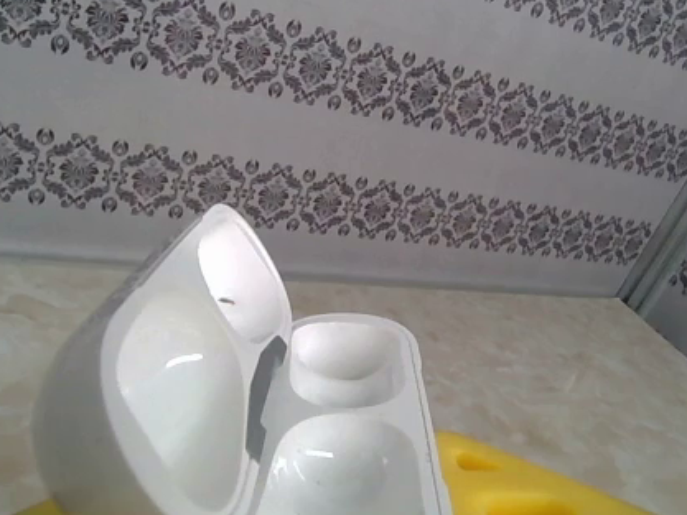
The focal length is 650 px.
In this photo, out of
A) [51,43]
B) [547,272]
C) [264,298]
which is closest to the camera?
[264,298]

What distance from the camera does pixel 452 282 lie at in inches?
31.32

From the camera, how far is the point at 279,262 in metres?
0.68

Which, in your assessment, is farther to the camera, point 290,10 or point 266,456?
point 290,10

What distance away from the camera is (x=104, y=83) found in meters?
0.51

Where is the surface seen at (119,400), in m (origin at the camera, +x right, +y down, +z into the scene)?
(-0.019, 0.012, 0.054)

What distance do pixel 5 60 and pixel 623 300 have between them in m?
0.83

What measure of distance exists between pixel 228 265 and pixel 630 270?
0.94 meters

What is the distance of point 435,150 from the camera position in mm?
676

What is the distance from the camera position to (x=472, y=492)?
0.07 metres

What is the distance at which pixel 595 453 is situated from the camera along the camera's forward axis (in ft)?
1.88

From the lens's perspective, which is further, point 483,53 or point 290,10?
point 483,53

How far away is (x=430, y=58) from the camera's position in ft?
2.01

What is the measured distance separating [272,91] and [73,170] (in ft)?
0.60

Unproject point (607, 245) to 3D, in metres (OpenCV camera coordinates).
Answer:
(0.354, -0.016, 0.873)

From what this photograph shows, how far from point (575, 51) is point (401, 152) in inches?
8.49

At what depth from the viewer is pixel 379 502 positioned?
0.07 metres

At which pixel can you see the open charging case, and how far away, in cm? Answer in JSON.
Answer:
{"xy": [313, 486], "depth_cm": 6.9}
